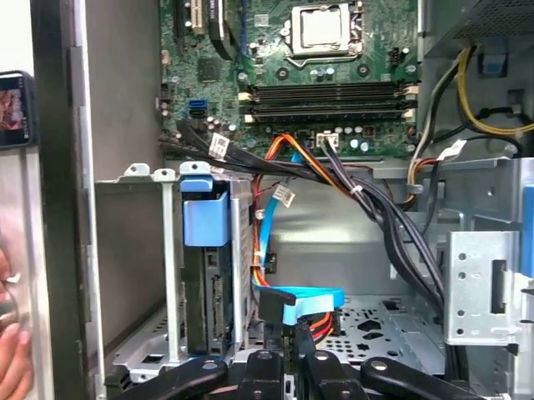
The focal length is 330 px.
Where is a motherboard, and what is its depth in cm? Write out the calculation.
Position in the image: (315, 71)
Endpoints: (162, 79), (418, 79)
Size in pixels = 418 - 162 = 256 px
Actual size ≈ 24.4 cm
Distance = focal length * actual size / size in pixels = 330 * 24.4 / 256 = 31.5 cm
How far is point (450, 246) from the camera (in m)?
0.170
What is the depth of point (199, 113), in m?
0.316
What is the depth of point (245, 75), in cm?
31.5
